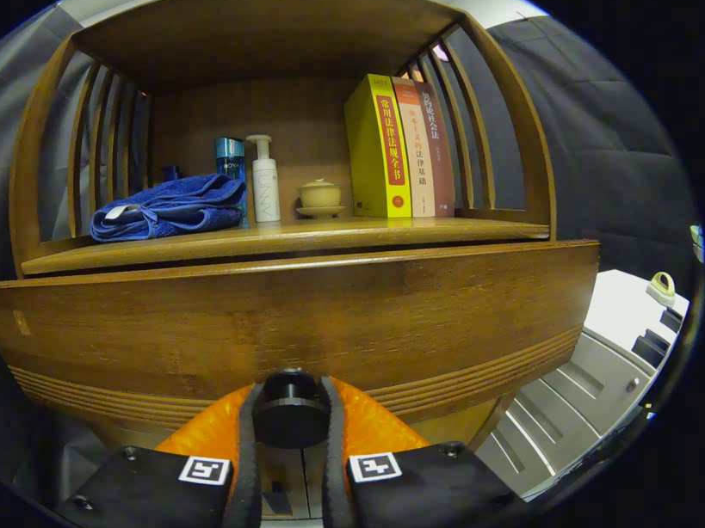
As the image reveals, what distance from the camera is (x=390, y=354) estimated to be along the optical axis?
0.158 meters

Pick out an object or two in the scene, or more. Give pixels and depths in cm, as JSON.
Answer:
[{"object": "drawer", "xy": [286, 322], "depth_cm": 13.8}]

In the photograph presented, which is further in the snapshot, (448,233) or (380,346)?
(448,233)

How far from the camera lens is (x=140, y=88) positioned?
34.3cm

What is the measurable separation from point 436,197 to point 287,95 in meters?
0.389

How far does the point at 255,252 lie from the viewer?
0.183 metres

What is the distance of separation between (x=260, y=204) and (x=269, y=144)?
0.154m

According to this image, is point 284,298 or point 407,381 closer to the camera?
point 284,298

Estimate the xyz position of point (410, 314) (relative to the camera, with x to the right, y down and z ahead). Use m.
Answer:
(0.033, 0.032, 0.155)

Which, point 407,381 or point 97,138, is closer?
point 407,381

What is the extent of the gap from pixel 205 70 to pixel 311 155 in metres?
0.311

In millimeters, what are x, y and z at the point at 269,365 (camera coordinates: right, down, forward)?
(-44, 63, 140)

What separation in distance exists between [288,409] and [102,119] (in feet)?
1.644

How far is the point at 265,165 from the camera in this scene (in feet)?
1.474

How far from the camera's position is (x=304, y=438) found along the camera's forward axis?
0.106 m

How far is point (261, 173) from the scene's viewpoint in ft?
1.474

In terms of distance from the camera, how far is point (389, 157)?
0.383 metres

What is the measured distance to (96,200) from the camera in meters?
0.267
